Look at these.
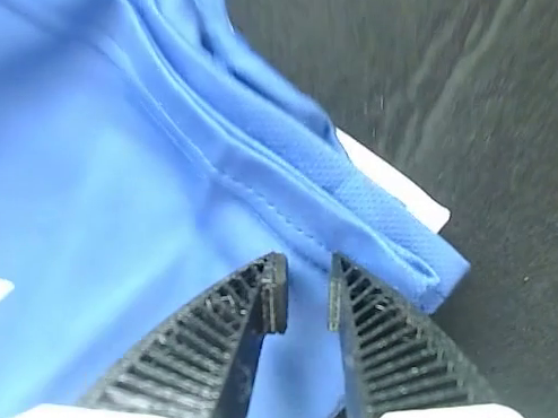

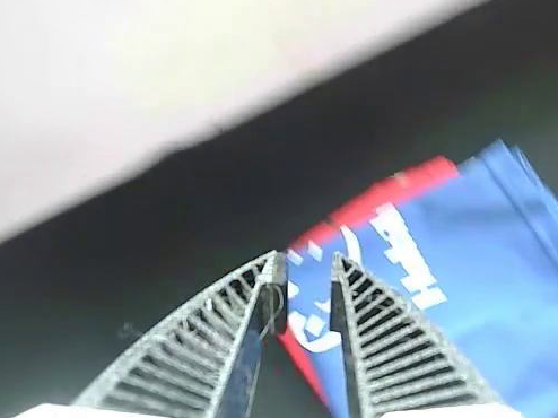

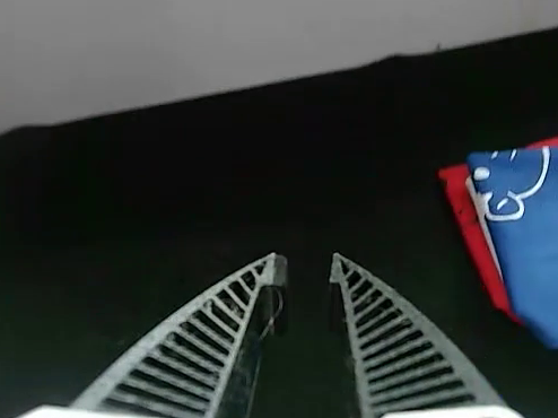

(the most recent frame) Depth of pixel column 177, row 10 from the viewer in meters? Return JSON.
{"result_m": 0.499}
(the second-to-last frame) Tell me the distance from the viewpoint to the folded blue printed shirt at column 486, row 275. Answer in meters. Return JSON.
{"result_m": 0.314}
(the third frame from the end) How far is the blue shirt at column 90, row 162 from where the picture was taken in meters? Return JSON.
{"result_m": 0.172}
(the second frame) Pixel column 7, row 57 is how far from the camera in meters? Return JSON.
{"result_m": 0.354}
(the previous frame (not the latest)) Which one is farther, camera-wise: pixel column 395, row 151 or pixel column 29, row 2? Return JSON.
{"result": "pixel column 395, row 151"}
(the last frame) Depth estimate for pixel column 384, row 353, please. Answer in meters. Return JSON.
{"result_m": 0.097}
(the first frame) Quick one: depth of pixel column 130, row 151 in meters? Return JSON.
{"result_m": 0.170}
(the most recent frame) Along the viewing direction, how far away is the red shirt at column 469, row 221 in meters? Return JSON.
{"result_m": 0.410}
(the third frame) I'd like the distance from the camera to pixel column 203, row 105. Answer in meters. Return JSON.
{"result_m": 0.582}
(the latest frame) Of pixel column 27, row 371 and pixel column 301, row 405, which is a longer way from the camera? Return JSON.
{"result": "pixel column 27, row 371"}
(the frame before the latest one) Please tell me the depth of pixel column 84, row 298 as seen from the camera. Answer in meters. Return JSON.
{"result_m": 0.416}
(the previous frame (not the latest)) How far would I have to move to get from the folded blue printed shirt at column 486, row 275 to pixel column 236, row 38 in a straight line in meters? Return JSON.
{"result_m": 0.260}
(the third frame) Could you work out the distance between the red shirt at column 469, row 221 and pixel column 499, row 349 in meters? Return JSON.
{"result_m": 0.100}
